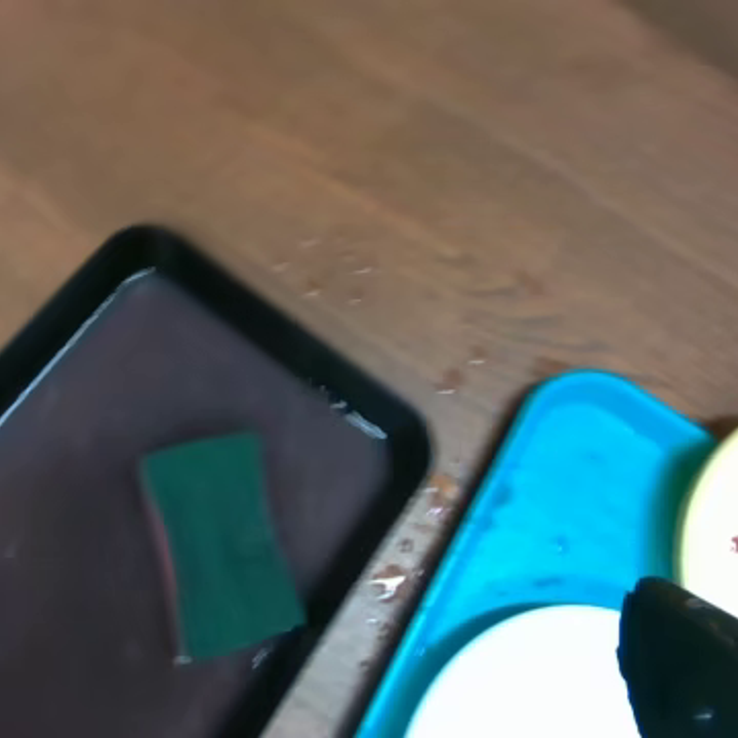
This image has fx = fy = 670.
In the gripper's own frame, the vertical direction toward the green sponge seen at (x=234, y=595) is down.
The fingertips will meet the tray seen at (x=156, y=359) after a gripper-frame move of 2.8 inches left, 2.8 inches down and 9.3 inches forward.
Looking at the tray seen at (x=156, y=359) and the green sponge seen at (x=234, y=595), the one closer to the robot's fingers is the green sponge.
